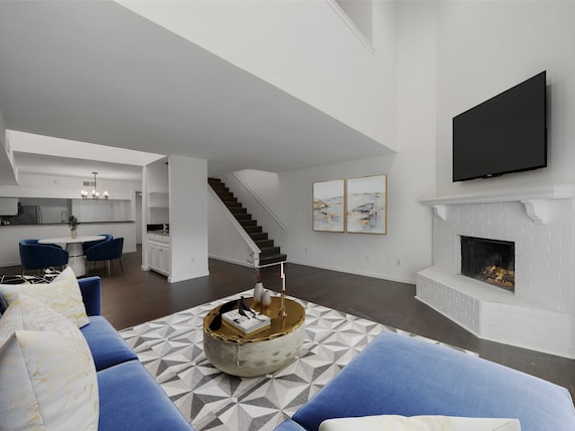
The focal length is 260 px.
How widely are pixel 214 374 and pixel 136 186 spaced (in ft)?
31.0

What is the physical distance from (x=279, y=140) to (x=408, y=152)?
2395 millimetres

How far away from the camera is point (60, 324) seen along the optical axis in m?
1.25

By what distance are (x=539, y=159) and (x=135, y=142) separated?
5.39 m

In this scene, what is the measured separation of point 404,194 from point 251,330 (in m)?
3.83

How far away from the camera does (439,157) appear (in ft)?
13.9

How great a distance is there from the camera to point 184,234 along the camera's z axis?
5.32m

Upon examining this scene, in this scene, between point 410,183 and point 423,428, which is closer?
point 423,428

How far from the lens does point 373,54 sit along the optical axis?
12.8 feet

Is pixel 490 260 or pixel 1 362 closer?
pixel 1 362

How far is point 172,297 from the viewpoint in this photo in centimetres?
416

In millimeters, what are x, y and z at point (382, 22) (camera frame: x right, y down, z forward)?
(1615, -3266, 4283)

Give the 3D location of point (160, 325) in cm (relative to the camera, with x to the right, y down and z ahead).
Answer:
(-150, 131, 314)

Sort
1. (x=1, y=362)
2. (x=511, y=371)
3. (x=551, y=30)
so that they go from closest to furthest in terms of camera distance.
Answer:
(x=1, y=362) → (x=511, y=371) → (x=551, y=30)

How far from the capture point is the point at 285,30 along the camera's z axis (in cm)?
249

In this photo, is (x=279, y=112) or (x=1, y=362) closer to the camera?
(x=1, y=362)

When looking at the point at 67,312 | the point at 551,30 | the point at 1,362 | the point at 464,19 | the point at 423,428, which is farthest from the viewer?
the point at 464,19

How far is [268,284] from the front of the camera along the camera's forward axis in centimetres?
469

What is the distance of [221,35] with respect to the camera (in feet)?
6.46

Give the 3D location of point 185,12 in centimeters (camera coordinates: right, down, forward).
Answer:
(-68, -137, 177)

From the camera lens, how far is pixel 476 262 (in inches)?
137

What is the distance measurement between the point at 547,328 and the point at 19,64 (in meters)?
5.11

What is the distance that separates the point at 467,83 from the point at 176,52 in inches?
158
